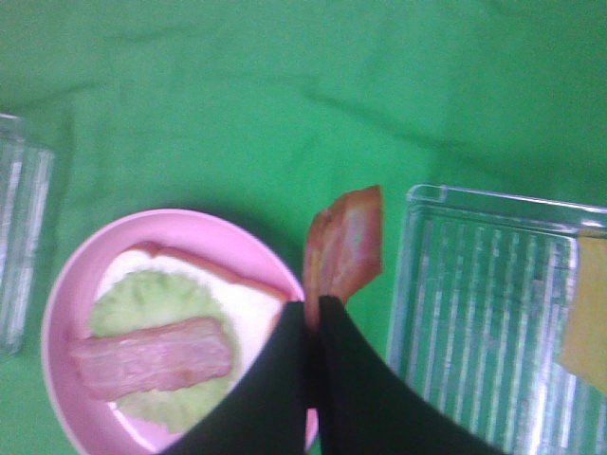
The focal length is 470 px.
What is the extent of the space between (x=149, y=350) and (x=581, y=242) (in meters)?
0.295

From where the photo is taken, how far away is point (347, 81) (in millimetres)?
340

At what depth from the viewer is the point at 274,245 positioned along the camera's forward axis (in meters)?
0.345

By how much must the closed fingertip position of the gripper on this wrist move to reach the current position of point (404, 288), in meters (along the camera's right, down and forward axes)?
(0.070, 0.023, 0.206)

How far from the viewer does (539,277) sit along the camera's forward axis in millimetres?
313

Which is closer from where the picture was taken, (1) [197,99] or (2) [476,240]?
(2) [476,240]

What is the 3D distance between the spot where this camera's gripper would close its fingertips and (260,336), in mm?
207

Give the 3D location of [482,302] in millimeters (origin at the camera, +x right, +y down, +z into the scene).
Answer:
(120, 62, 319)

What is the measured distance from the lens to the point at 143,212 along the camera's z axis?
1.071ft

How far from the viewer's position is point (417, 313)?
1.068ft

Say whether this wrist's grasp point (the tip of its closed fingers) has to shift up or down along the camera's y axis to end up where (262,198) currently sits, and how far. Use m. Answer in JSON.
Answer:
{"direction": "up", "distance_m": 0.040}

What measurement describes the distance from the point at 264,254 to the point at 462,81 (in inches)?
7.06

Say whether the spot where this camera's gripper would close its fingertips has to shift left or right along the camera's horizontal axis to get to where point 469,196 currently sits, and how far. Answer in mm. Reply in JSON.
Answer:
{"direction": "right", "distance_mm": 112}

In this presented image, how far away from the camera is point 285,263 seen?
0.343m

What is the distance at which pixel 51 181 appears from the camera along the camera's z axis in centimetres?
37.7

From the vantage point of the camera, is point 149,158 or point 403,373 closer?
point 403,373

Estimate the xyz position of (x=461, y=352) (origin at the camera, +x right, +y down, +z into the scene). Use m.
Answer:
(0.106, 0.096, 0.321)

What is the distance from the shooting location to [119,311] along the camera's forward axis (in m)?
0.335

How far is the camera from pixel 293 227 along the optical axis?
1.126 feet

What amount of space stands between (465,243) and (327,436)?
0.251m

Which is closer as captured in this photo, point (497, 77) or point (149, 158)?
point (497, 77)

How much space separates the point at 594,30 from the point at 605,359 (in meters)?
0.207

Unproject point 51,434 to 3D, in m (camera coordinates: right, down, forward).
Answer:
(-0.199, 0.178, 0.378)

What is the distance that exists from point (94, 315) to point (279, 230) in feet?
0.472

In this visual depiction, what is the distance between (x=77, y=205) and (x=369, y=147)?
9.04 inches
